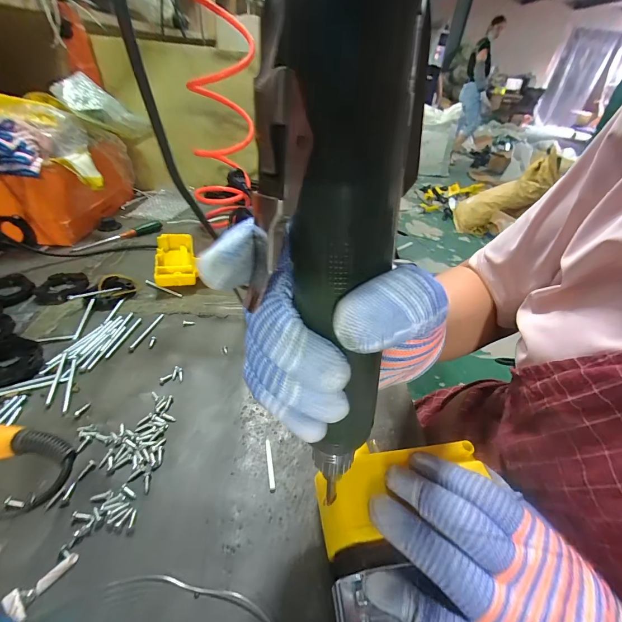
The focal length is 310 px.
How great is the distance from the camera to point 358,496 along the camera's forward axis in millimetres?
201

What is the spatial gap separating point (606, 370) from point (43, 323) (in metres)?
0.510

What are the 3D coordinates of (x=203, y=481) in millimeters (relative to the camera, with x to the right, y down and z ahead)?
(-83, 132, 243)

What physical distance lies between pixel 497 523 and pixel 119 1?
30.2 cm

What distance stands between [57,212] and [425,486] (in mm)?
599

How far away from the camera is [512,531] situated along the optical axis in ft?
0.550

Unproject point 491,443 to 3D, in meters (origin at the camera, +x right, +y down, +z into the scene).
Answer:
(0.169, 0.124, 0.293)

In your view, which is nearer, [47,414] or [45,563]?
[45,563]

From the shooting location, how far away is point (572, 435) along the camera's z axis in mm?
182

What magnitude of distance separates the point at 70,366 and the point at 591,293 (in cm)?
43.6

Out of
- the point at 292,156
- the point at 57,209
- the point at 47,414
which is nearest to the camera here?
the point at 292,156

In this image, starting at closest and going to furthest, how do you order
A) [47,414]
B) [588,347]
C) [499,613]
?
[499,613]
[588,347]
[47,414]

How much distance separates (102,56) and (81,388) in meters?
0.621

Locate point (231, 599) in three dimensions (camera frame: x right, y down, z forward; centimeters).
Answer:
(-4.8, 17.6, 19.1)

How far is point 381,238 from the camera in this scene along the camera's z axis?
0.265m

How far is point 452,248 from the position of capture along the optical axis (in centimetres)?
238.8

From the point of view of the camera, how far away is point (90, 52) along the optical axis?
1.841ft

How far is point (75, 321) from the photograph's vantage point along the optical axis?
0.371 meters

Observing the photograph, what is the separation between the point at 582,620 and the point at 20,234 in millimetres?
717

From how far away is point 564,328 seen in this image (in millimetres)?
195

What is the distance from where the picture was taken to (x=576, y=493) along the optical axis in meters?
0.178

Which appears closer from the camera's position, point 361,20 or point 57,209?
point 361,20

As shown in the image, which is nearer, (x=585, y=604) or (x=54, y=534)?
(x=585, y=604)
